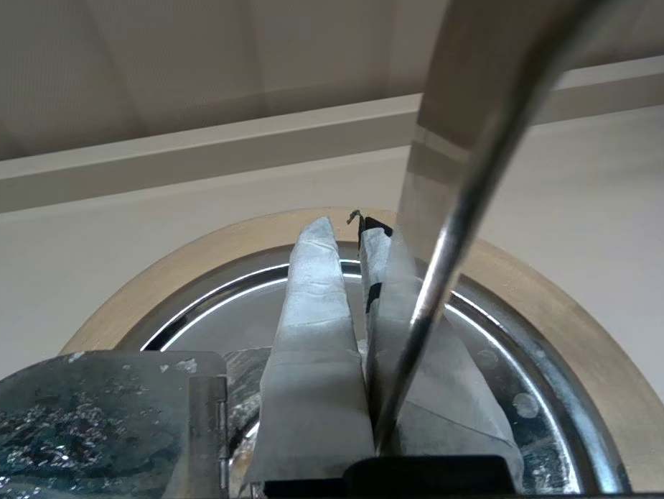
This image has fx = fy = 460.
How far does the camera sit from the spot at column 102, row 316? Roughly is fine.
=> 0.23 m
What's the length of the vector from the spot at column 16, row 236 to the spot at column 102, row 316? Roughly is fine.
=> 0.08 m
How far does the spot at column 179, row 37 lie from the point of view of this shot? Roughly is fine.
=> 0.23 m
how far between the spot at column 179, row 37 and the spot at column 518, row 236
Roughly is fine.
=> 0.21 m
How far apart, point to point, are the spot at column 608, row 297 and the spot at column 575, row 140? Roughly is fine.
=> 0.11 m
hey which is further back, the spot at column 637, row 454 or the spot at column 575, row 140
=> the spot at column 575, row 140
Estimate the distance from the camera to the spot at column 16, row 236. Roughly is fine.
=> 0.26 m
